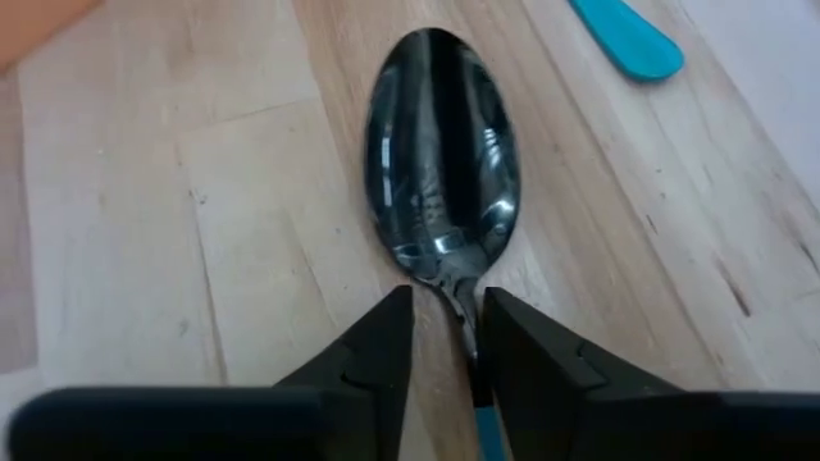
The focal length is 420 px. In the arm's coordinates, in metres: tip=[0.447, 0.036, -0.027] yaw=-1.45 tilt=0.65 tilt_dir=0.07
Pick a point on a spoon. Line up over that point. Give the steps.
Spoon: pixel (441, 153)
Going straight down, the gripper lands at: (450, 304)
Gap right in the image ≈ -0.005 m
Gap up in the image ≈ 0.028 m
Image right, in the arm's axes = (cos(yaw), sin(yaw)) = (cos(-1.45), sin(-1.45)) = (0.121, -0.993)
Image up, in the arm's axes = (-sin(yaw), cos(yaw)) = (0.993, 0.121)
Move = gap right × image right + gap up × image up = -0.005 × (0.121, -0.993) + 0.028 × (0.993, 0.121) = (0.027, 0.008) m
Goal = tip + move = (0.447, 0.036) + (0.027, 0.008) = (0.474, 0.044) m
Distance to move = √(0.027² + 0.008²) = 0.028 m
Already lined up (within 0.02 m)? 0.028 ≥ 0.02, so no
